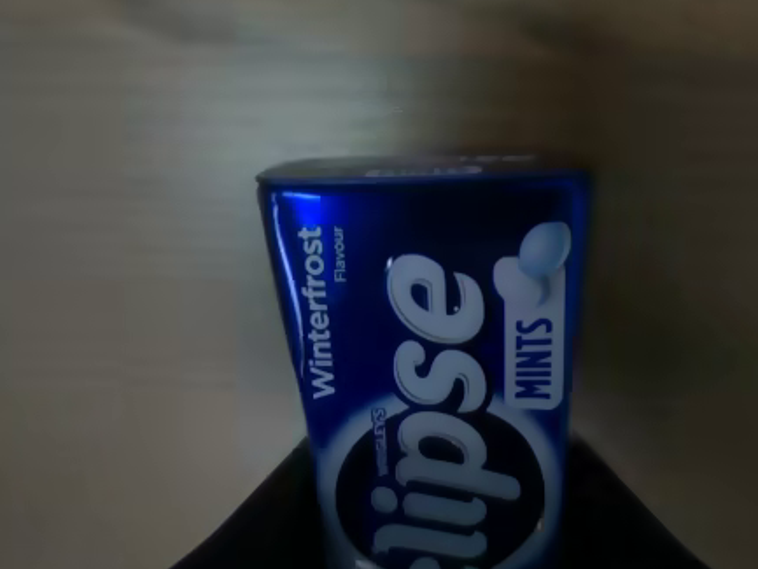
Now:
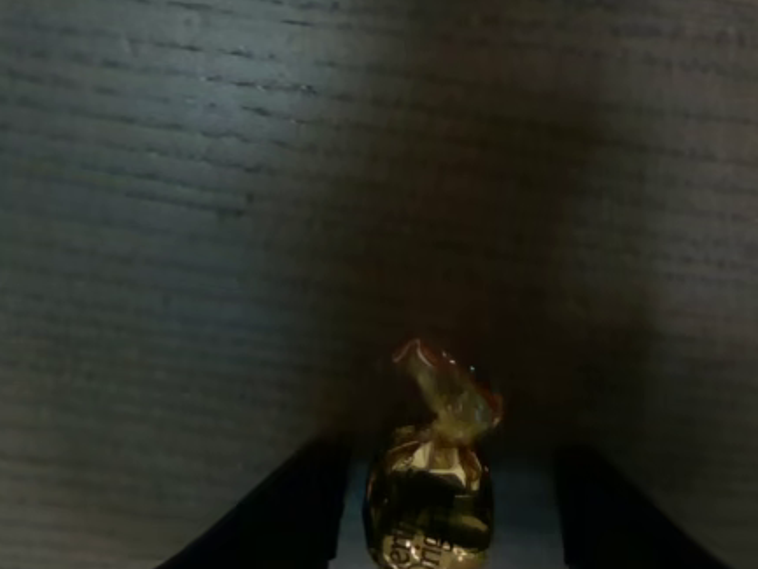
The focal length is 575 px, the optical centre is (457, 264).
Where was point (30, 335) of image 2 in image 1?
out of view
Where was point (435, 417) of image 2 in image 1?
moved
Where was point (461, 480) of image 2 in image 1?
moved
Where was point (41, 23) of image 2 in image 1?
out of view
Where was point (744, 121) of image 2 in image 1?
out of view
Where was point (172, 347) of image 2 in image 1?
out of view
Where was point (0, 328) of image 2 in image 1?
out of view
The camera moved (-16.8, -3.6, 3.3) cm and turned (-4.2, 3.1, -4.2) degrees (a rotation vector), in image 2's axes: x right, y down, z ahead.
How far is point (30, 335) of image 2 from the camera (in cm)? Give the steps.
In image 1: out of view, so can't triangulate
Estimated depth ~ 9.0 cm
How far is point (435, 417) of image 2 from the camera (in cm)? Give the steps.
In image 1: it moved, so can't triangulate
Estimated depth ~ 8.8 cm
